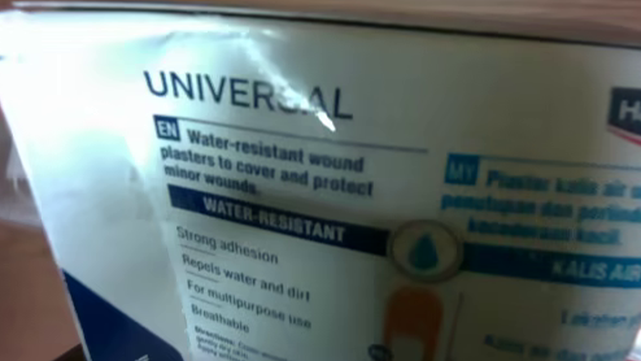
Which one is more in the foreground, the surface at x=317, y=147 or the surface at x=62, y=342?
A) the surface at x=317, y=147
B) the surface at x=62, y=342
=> A
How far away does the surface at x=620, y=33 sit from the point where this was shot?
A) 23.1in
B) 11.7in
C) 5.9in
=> B
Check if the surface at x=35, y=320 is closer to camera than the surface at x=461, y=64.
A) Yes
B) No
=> B
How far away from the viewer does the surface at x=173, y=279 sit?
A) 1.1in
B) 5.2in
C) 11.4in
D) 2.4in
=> D
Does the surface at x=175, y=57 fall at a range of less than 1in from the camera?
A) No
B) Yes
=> A
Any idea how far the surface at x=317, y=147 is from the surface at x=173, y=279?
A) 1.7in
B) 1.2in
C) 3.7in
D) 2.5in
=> B
